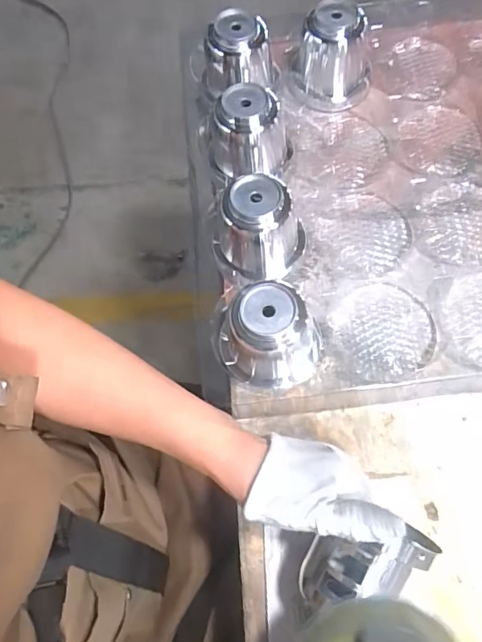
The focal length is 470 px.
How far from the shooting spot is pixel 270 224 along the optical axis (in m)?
0.408

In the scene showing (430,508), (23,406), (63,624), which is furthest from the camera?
(430,508)

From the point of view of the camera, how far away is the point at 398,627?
0.920 ft

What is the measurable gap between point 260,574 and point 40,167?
1.548m

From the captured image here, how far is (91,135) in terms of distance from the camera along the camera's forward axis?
157.3 cm

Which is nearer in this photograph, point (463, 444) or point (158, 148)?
point (463, 444)

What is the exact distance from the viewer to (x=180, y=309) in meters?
1.279

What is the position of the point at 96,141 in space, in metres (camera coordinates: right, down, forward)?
(-0.458, -0.571, 1.563)

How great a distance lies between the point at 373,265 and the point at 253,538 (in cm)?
27.6

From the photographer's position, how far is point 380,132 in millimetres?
533

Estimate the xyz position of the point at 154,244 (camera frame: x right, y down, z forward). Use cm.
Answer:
(-23.7, -20.8, 133.3)

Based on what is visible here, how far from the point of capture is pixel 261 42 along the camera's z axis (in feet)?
1.647

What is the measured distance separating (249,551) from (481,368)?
0.854ft

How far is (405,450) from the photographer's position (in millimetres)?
401

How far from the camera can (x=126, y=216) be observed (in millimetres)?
1393

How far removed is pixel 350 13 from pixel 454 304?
1.053ft

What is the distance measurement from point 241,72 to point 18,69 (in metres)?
1.481

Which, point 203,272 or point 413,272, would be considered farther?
point 203,272

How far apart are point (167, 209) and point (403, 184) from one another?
0.936m

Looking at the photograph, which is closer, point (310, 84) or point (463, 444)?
point (463, 444)

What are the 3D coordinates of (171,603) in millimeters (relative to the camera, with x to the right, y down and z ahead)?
(-66, 272, 451)

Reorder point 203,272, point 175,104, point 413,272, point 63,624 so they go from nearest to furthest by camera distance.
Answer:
point 63,624 < point 413,272 < point 203,272 < point 175,104

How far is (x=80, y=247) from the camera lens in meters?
1.423
